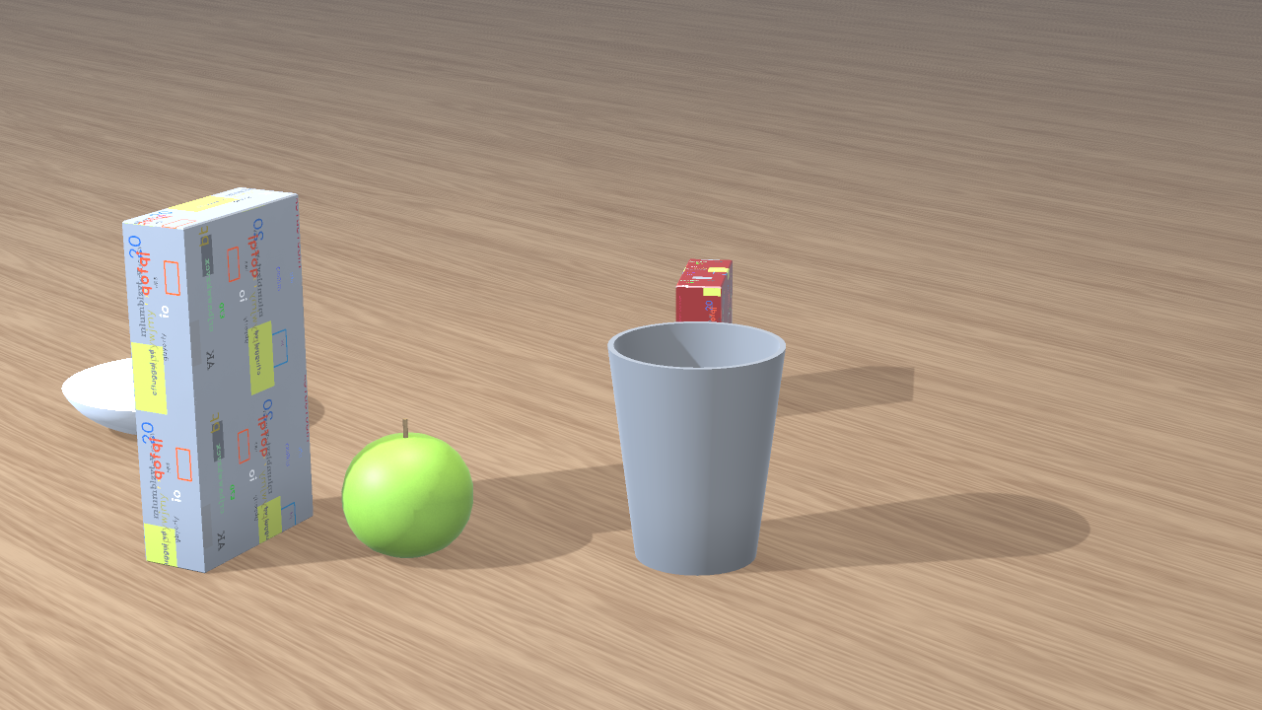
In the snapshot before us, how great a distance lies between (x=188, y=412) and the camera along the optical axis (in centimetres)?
107.0

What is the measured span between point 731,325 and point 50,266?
32.21 inches

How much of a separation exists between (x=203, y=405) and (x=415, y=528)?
0.123m

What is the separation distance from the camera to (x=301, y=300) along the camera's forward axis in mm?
1138

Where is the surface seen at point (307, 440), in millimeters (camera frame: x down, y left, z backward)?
(46, 176, -1159)

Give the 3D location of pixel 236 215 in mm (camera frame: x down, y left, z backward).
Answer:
(-71, 200, -1078)

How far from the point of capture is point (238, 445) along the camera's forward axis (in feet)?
3.620

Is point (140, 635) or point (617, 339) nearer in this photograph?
point (140, 635)

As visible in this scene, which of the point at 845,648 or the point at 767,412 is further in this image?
the point at 767,412

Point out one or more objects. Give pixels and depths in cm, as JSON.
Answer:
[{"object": "cup", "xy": [696, 440], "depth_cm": 105.8}]

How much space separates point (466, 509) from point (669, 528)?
4.21 inches

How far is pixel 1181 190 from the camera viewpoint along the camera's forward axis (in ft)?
6.652

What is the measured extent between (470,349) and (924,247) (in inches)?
18.88

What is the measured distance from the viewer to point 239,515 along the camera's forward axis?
1.112 meters

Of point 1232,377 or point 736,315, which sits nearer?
point 1232,377

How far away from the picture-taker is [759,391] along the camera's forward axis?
1061 millimetres

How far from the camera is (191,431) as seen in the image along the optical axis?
3.517 feet

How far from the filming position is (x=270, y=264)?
1110 millimetres
